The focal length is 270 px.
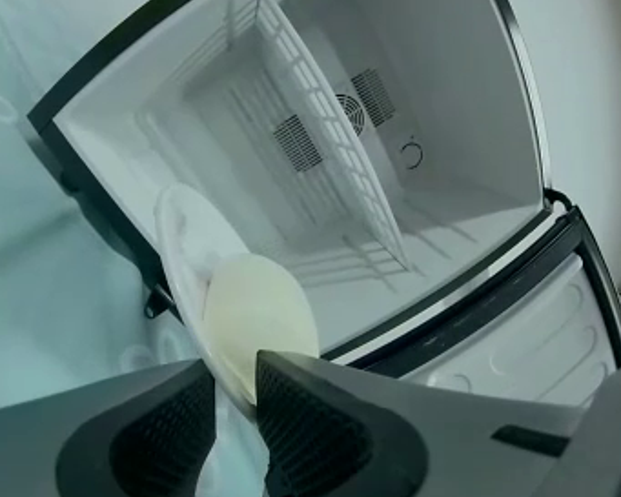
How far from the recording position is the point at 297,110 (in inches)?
15.17

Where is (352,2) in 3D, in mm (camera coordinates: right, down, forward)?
(83, -358, 325)

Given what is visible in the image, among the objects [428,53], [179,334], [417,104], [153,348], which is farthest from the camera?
[417,104]

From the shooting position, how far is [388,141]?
444 mm

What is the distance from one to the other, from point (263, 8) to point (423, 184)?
0.376 m

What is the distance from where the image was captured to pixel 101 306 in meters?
0.176

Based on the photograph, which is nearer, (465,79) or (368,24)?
(465,79)

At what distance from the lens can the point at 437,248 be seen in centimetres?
36.2

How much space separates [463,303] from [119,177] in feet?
1.233

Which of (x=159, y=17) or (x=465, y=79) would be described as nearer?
(x=159, y=17)

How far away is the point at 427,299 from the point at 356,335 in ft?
0.305

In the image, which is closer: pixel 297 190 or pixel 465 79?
pixel 465 79

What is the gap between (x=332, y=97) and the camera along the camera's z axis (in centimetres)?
23.5

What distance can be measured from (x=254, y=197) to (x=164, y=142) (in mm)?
165

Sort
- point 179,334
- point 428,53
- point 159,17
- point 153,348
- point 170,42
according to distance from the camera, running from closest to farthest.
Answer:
point 159,17
point 170,42
point 153,348
point 179,334
point 428,53

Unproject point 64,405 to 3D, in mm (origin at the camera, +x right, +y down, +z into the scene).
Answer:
(-62, 45, 50)

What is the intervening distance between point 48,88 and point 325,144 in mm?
403

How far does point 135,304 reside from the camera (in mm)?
212

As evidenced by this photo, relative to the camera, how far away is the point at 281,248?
0.484 metres

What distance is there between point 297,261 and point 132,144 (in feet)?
1.072

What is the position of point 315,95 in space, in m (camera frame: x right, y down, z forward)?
(0.011, -0.159, 0.266)

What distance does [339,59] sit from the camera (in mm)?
365

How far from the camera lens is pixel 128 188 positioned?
0.209m
